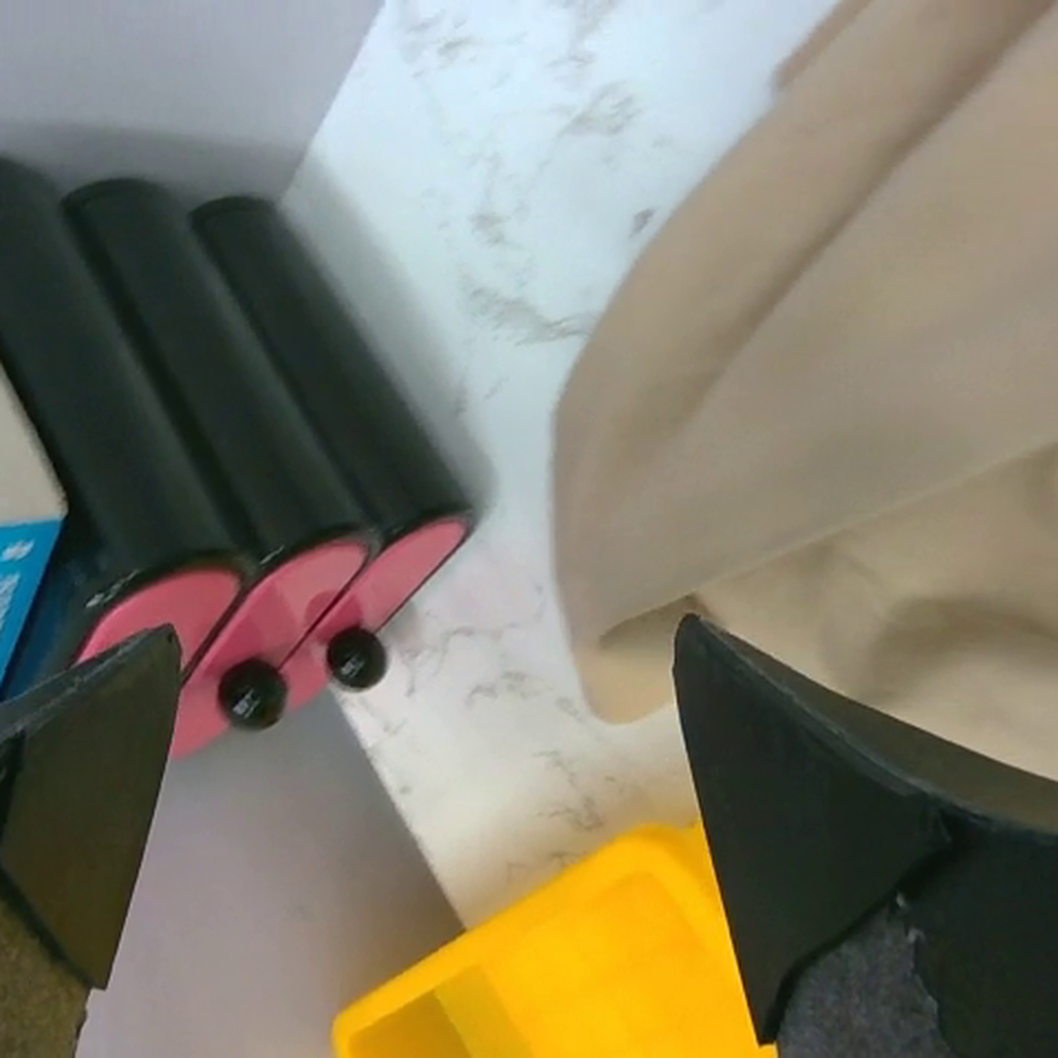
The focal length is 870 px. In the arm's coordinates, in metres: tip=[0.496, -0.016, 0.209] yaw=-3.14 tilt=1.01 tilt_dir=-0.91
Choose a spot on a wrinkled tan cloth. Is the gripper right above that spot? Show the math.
Wrinkled tan cloth: at (873, 545)
Spot straight below the gripper: (692, 566)
Gap right in the picture: about 0.020 m
Gap up in the picture: about -0.001 m
Picture right, in the arm's axes = (cos(yaw), sin(yaw)) = (cos(-3.14), sin(-3.14)) = (-1.000, -0.002)
Picture up, in the arm's axes = (-sin(yaw), cos(yaw)) = (0.002, -1.000)
Move = gap right * picture right + gap up * picture up = 0.020 * (-1.000, -0.002) + (-0.001) * (0.002, -1.000) = (-0.020, 0.001) m
New position = tip + move = (0.496, -0.016) + (-0.020, 0.001) = (0.476, -0.015) m
Distance to move = sqrt((-0.020)^2 + 0.001^2) = 0.02002 m
Lined up (within 0.02 m)? 0.02002 >= 0.02, so no
